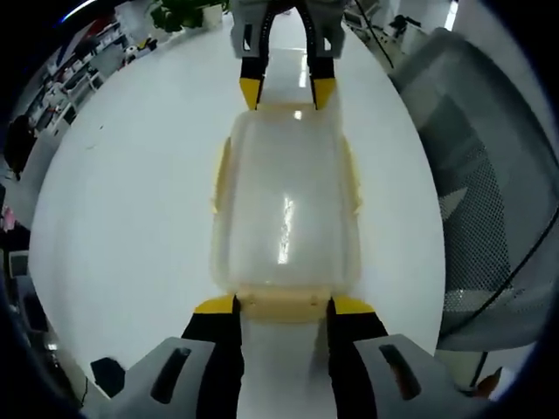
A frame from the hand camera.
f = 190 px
what depth is the container @ (x=286, y=205) at
Options: 14.5cm | 4.5cm | 8.1cm
14.5cm
what depth is the white worktop @ (x=131, y=201) at
Options: 90.3cm | 28.7cm | 50.9cm | 16.2cm
16.2cm
what depth is point (x=236, y=304) at
Options: 9.5cm | 16.7cm
9.5cm
what depth is point (x=378, y=300) at
Options: 25.6cm | 106.5cm | 52.2cm | 12.5cm
12.5cm
what depth is point (x=310, y=108) at
Options: 28.1cm | 18.6cm
18.6cm
